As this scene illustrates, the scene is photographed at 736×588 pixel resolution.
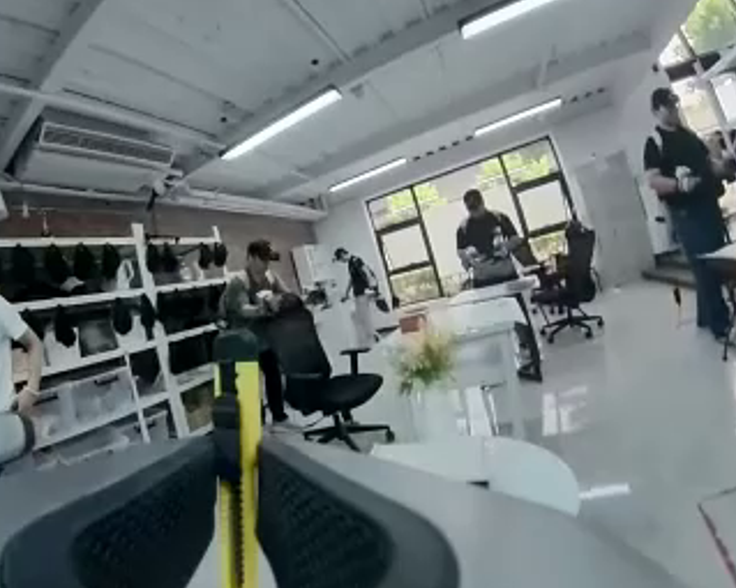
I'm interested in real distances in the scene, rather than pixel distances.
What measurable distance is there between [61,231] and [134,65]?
153.9 centimetres

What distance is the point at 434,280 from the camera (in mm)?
5389

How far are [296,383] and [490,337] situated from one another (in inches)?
45.32

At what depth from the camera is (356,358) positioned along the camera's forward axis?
246.9cm

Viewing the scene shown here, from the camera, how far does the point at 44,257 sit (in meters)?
1.497

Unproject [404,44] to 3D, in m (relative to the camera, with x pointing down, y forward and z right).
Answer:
(-1.899, 2.419, 0.412)

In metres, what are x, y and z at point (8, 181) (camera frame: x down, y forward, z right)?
(-0.861, 1.560, -2.640)

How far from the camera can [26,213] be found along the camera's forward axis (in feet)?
5.253

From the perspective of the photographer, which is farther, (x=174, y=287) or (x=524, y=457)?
(x=174, y=287)

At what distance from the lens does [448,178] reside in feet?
17.049

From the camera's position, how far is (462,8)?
2238 mm

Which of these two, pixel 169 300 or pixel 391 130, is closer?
pixel 169 300

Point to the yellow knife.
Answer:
[238,494]

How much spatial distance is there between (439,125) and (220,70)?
2.800 m

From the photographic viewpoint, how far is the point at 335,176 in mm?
4880

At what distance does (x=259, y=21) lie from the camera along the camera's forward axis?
5.862 feet

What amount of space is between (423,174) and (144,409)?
4.818 metres

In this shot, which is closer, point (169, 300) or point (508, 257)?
point (169, 300)
